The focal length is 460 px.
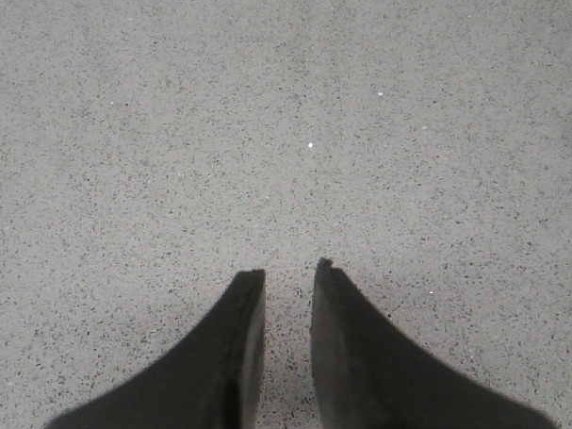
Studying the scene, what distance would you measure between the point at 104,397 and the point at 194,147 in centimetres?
35.3

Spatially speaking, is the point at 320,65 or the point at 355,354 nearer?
the point at 355,354

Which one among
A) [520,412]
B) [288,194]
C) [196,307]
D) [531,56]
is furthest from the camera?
[531,56]

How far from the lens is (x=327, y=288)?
0.352ft

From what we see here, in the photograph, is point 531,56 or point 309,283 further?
point 531,56

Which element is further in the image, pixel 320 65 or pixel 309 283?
pixel 320 65

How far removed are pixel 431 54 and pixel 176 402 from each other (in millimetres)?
444

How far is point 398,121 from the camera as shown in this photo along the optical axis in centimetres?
40.8

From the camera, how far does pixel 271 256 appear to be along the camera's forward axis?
360 mm

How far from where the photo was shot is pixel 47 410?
1.050ft

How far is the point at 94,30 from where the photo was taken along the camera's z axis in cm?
47.0

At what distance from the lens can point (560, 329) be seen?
32.9cm

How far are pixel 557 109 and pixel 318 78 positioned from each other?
0.213m

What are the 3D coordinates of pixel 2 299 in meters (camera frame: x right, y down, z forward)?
(-0.213, 0.063, 0.354)

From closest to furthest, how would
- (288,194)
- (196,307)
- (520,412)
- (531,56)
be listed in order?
(520,412)
(196,307)
(288,194)
(531,56)

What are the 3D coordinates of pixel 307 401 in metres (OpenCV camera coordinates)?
(0.014, 0.124, 0.316)

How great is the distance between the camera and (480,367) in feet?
1.053

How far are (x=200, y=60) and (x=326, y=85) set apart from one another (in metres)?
0.127

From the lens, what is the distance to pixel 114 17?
477 millimetres

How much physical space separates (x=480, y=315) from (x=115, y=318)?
26.3 centimetres

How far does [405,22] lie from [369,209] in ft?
0.703

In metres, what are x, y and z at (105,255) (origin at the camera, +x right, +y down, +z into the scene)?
(-0.141, 0.031, 0.366)

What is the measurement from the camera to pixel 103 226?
0.376 metres
